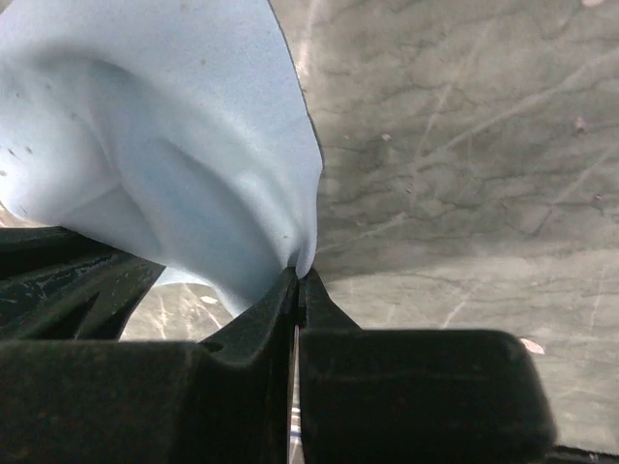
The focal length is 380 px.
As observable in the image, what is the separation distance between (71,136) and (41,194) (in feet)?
0.091

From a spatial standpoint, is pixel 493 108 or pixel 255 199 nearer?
pixel 493 108

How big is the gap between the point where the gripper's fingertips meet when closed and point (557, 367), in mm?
120

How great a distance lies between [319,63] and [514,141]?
0.164ft

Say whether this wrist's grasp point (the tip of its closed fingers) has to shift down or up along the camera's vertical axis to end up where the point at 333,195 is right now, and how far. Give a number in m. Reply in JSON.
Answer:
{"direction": "up", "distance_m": 0.027}

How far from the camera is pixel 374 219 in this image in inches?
4.72

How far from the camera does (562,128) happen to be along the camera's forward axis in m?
0.086

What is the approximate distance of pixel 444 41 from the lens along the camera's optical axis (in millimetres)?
77

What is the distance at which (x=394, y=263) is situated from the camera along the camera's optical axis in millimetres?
134

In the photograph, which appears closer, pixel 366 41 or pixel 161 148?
pixel 366 41

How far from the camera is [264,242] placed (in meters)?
0.134

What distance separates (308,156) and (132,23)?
0.169ft

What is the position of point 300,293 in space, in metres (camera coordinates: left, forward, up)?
(0.005, 0.118, -0.020)

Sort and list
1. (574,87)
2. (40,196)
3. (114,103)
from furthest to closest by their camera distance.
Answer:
(40,196), (114,103), (574,87)

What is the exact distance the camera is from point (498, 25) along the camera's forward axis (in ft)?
0.240

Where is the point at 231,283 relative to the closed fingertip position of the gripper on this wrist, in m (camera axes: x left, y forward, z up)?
(0.031, 0.004, -0.005)

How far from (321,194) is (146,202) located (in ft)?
0.199

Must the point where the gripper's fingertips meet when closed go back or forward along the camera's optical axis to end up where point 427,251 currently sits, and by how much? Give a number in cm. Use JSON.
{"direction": "back", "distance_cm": 2.3}

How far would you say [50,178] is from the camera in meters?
0.124

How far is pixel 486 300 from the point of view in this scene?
0.459ft

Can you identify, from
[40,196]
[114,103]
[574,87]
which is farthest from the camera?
[40,196]

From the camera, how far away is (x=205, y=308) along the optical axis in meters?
0.190

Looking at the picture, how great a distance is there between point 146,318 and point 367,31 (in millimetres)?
196

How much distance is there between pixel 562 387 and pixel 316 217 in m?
0.152

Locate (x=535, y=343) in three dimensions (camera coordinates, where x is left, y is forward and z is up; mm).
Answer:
(-90, 155, -47)

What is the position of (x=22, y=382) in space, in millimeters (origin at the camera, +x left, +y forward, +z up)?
(24, 31, -13)
